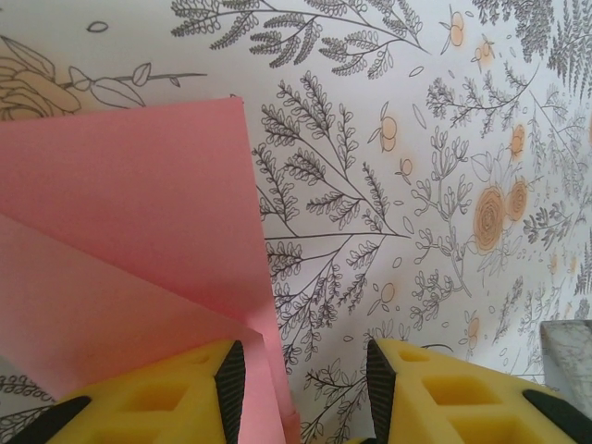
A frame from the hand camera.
Question: Please identify which of the paper sheet at (420, 129) and the pink paper at (146, 189) is closest to the gripper fingertips.
[A] the pink paper [B] the paper sheet
Answer: A

